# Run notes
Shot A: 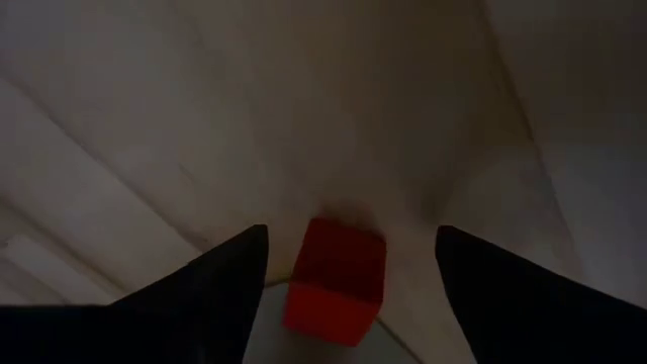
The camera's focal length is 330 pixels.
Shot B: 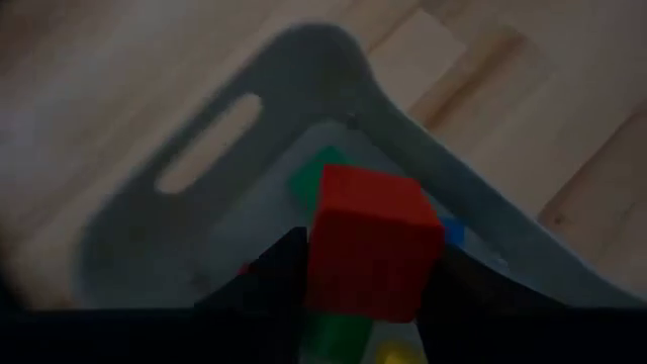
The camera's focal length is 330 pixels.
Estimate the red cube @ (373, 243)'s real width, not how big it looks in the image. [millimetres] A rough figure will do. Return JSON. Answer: {"value_mm": 31}
